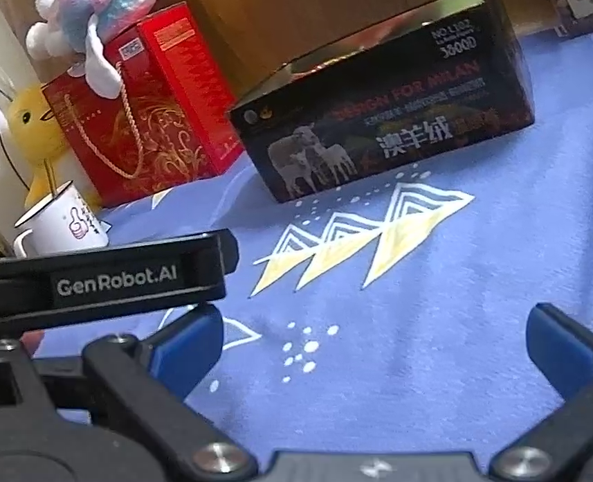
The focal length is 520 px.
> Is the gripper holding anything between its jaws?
No, there is nothing between its jaws.
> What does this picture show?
A gripper reaches over a patterned cloth with a red gift bag, a dark printed box, a white mug and some plush toys on it.
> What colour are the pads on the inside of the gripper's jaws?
Dark blue
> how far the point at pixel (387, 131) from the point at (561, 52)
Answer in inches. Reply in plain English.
Approximately 7.2 in.
